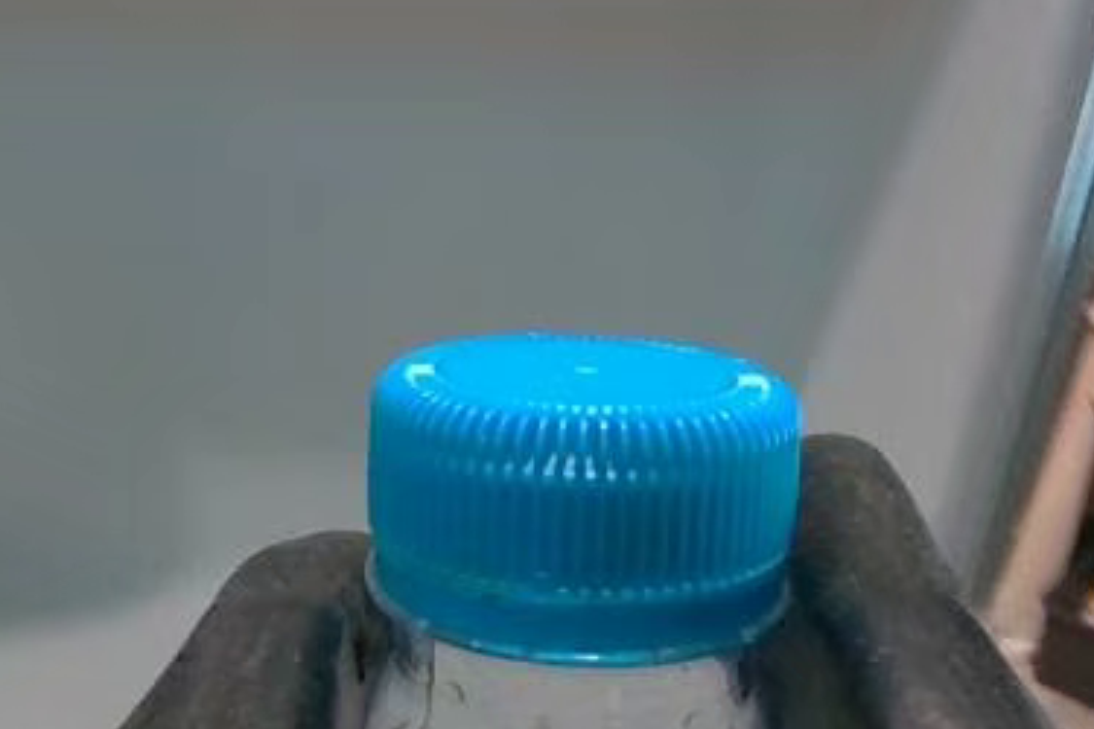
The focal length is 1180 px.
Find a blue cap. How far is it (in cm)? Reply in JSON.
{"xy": [584, 491], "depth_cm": 6.9}
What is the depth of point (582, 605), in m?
0.07
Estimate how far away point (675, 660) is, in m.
0.07
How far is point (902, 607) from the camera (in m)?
0.07
